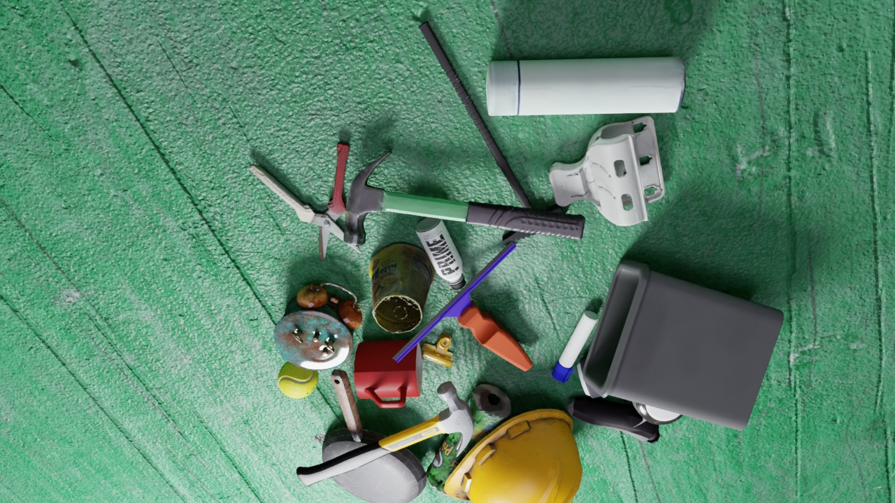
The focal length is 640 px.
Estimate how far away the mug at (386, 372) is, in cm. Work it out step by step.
Edge pixels: (353, 373), (422, 373)
Actual size across the line of sight ≈ 10.8 cm
Apparent size = 422 − 353 = 69 px
Depth = focal length × actual size / apparent size = 640 × 10.8 / 69 = 100.2 cm
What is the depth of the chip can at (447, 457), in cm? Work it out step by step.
Edge pixels: (503, 391), (427, 479)
Actual size across the line of sight ≈ 20.0 cm
Apparent size = √((503 − 427)² + (479 − 391)²) = 116 px
Depth = focal length × actual size / apparent size = 640 × 20.0 / 116 = 110.3 cm
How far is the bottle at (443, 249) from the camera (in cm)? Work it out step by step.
Edge pixels: (424, 217), (460, 288)
Actual size across the line of sight ≈ 11.5 cm
Apparent size = √((460 − 424)² + (288 − 217)²) = 80 px
Depth = focal length × actual size / apparent size = 640 × 11.5 / 80 = 92.0 cm
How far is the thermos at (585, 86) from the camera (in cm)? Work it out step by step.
Edge pixels: (485, 88), (685, 84)
Actual size across the line of sight ≈ 24.1 cm
Apparent size = √((685 − 485)² + (88 − 84)²) = 200 px
Depth = focal length × actual size / apparent size = 640 × 24.1 / 200 = 77.1 cm
